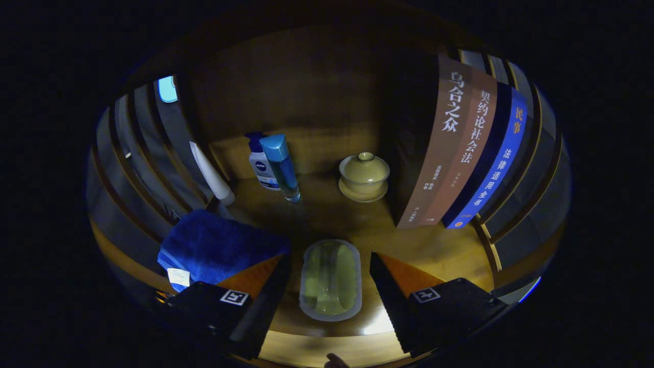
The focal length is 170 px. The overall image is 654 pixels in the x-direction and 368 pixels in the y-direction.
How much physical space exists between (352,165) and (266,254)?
19.6cm

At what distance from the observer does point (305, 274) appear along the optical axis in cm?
17.4

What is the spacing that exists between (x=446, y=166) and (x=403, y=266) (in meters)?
0.122

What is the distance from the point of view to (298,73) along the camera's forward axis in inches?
7.65

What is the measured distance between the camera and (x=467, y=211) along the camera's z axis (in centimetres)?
18.1

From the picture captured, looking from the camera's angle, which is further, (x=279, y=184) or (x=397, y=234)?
(x=279, y=184)

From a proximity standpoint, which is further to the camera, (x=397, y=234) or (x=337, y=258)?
(x=397, y=234)

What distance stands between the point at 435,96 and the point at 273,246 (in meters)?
0.242

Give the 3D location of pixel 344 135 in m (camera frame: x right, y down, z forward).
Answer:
(0.025, -0.116, 0.286)

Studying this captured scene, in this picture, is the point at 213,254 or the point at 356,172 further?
the point at 356,172

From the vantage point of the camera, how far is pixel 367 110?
24.5 centimetres

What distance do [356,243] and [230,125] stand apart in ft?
1.091

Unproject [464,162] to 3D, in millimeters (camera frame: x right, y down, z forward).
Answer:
(145, -35, 136)

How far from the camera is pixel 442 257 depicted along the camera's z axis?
18.7 centimetres

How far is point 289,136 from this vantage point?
0.946 ft

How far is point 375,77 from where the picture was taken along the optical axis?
0.196m

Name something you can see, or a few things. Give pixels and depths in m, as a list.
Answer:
- wooden countertop [434, 250]: 0.200 m
- white tube [212, 171]: 0.248 m
- white lotion bottle [260, 166]: 0.280 m
- saucer [364, 176]: 0.247 m
- folded blue towel [217, 248]: 0.164 m
- blue-capped bottle [282, 166]: 0.236 m

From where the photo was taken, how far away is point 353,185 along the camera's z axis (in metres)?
0.263
